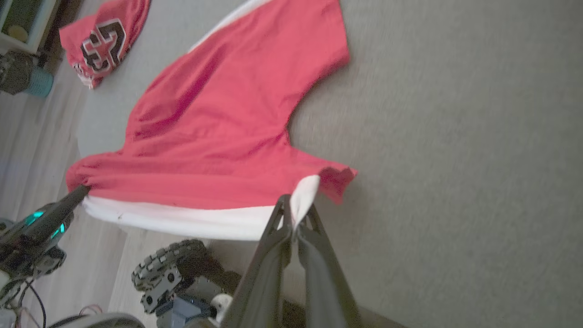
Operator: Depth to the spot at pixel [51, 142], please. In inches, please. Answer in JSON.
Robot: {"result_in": 50.0}
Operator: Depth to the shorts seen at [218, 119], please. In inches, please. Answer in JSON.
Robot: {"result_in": 10.0}
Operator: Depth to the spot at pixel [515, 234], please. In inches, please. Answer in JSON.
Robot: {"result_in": 6.3}
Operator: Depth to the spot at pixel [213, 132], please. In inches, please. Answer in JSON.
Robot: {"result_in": 10.0}
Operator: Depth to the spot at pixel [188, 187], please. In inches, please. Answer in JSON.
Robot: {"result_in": 8.7}
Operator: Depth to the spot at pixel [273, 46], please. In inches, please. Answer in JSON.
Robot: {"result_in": 9.1}
